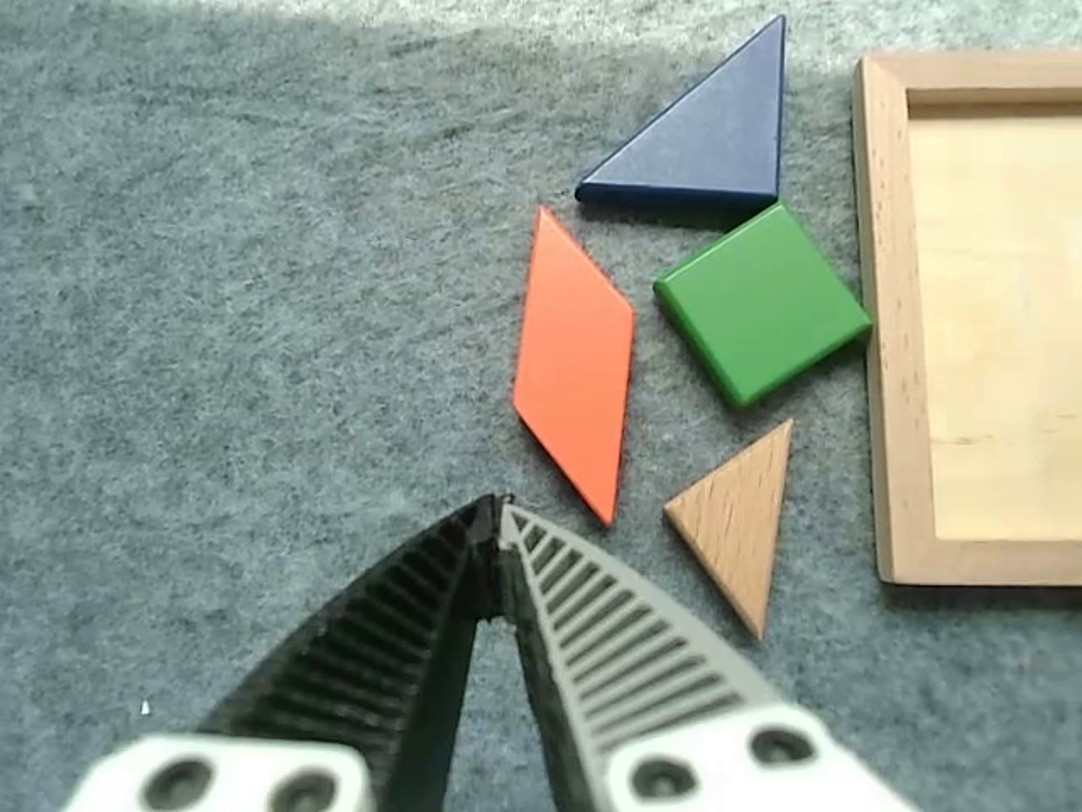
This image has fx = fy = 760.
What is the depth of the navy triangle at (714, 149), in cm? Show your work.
Real size ≈ 3.2 cm
Edge pixels: (675, 102), (763, 207)
Size in pixels = √((763 - 675)² + (207 - 102)²) = 137 px
Distance from the camera = focal length · real size / size in pixels = 760 · 3.2 / 137 = 17.8 cm
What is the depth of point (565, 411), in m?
0.170
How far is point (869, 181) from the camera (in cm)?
17.5
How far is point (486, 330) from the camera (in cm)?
18.5
